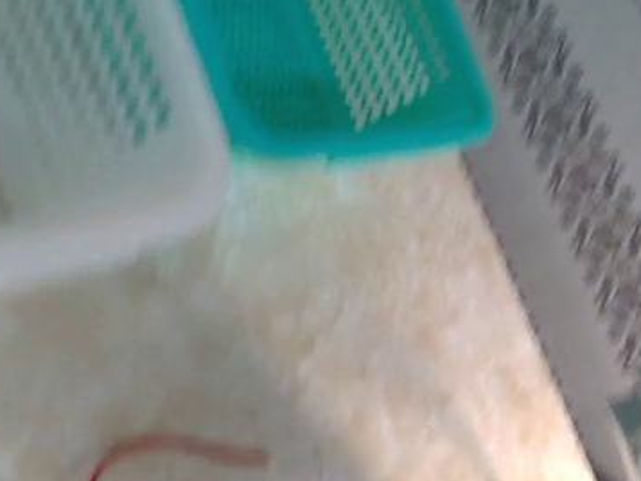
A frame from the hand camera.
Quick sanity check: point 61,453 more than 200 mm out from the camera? Yes
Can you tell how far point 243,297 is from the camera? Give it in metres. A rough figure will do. About 0.42 m.
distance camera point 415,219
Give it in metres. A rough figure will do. Roughly 0.58 m from the viewpoint.
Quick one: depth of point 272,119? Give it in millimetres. I'd estimate 488 mm.
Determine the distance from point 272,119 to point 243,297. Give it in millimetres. Around 135 mm.
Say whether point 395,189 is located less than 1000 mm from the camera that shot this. Yes
